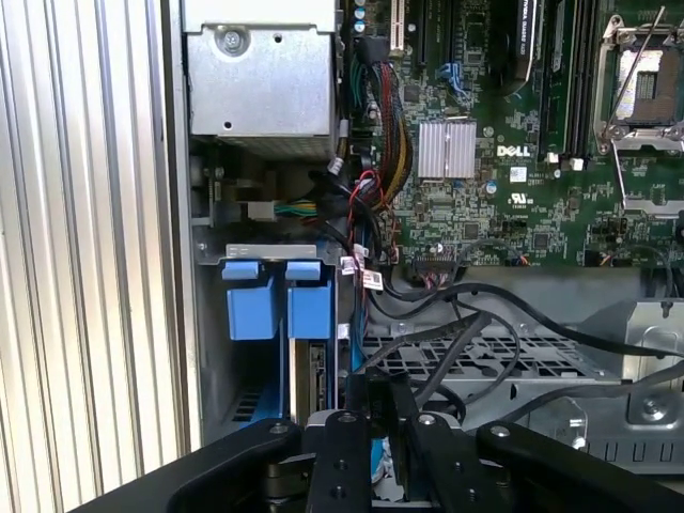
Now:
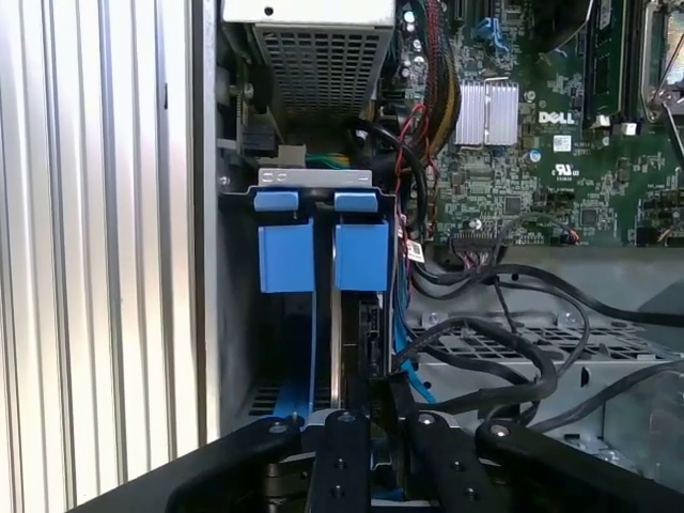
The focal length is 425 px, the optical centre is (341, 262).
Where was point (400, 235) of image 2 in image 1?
[355, 273]
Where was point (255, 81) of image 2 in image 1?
[226, 160]
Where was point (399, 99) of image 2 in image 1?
[366, 139]
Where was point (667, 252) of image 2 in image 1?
[613, 271]
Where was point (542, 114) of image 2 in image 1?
[500, 148]
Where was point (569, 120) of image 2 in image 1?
[525, 153]
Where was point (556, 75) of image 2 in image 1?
[514, 111]
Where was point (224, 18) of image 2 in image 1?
[192, 132]
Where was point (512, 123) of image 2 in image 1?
[470, 158]
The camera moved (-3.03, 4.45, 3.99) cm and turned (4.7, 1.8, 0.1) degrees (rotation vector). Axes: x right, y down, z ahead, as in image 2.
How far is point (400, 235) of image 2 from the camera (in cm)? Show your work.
Match in image 1: (355, 273)
Lens distortion: small
With the camera's turn undone = (355, 273) rotated by (-4.7, -1.8, -0.1) degrees = (342, 308)
Disparity in y = 308 - 235 = 73 px
Pixels from centre = 308 - 262 = 46 px
Depth = (focal length · move down - pixels from centre · move ahead) / disparity = (425 · 4.45 - 46 · 3.99) / 73 = (1891.25 - 183.54) / 73 = 1707.71 / 73 = 23.4 cm
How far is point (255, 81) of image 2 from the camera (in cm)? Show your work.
Match in image 1: (226, 160)
Lens distortion: small
With the camera's turn undone = (226, 160) rotated by (-4.7, -1.8, -0.1) degrees = (213, 196)
Disparity in y = 196 - 81 = 115 px
Pixels from centre = 196 - 262 = -66 px
Depth = (focal length · move down - pixels from centre · move ahead) / disparity = (425 · 4.45 - (-66) · 3.99) / 115 = (1891.25 - (-263.34)) / 115 = 2154.59 / 115 = 18.7 cm
